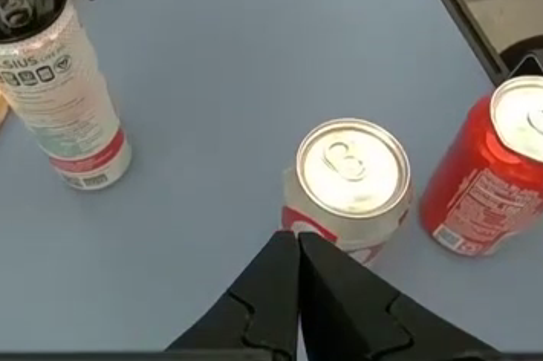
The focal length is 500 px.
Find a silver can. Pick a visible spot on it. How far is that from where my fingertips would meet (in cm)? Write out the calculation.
Where the fingertips would meet: pixel (295, 253), depth ≈ 11.0 cm
Silver can: pixel (25, 34), depth ≈ 23.6 cm
Ahead = object depth - fingertip depth = 23.6 - 11.0 = 12.6 cm
Right of the fingertips ≈ -11.8 cm
Down from the fingertips ≈ -8.3 cm
Total distance = √(ahead² + right² + down²) = √(12.6² + (-11.8)² + (-8.3)²) = 19.2 cm
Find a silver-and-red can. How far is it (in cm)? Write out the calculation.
Pixel: (347, 179)
Edge pixels: (296, 161), (408, 211)
Span in the image = √((408 - 296)² + (211 - 161)²) = 123 px
Real span ≈ 5.9 cm
Depth = focal length × real span / span in the image = 500 × 5.9 / 123 = 24.0 cm
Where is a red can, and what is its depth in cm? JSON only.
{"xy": [517, 156], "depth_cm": 24.8}
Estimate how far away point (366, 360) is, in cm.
6.1
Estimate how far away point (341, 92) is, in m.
0.406
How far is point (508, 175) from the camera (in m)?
0.252
